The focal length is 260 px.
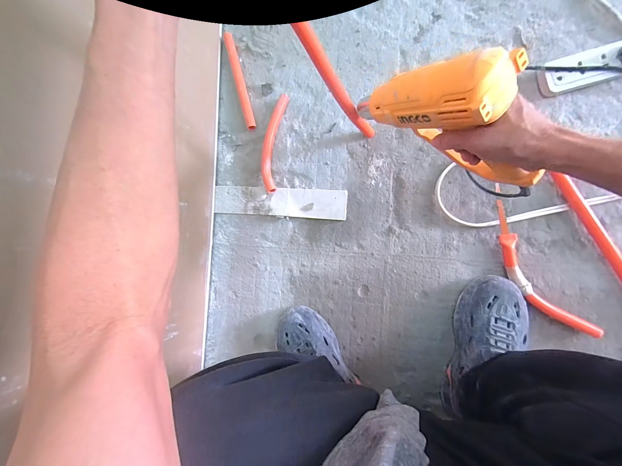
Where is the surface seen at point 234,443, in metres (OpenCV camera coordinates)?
(-0.051, 0.139, 0.174)

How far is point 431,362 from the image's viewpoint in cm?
53.3

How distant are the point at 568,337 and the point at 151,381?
2.276 feet

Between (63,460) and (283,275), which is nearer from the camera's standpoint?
(63,460)

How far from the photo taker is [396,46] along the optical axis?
558 millimetres

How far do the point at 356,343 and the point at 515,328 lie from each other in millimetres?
289

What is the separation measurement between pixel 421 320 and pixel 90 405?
53.5cm

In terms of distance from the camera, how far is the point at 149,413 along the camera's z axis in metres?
0.142

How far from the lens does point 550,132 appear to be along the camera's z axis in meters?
0.271

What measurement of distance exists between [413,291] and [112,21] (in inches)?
22.26

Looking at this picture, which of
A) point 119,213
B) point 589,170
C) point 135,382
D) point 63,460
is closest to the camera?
point 63,460

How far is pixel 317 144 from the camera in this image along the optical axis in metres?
0.578

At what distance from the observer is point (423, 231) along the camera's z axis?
53.9 cm

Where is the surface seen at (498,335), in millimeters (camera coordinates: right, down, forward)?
(329, 180, 462)

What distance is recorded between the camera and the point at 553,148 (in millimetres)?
268

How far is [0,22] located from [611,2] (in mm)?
946

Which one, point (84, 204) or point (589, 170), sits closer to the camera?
point (84, 204)

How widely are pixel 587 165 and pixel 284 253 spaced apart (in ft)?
1.560

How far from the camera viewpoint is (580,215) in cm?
48.8

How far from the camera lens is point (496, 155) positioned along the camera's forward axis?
304mm

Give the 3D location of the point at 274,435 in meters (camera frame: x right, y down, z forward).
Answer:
(-0.026, 0.146, 0.190)

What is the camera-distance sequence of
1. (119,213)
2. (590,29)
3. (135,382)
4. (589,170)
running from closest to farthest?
(135,382) → (119,213) → (589,170) → (590,29)

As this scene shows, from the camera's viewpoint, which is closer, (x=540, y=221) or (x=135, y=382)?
(x=135, y=382)
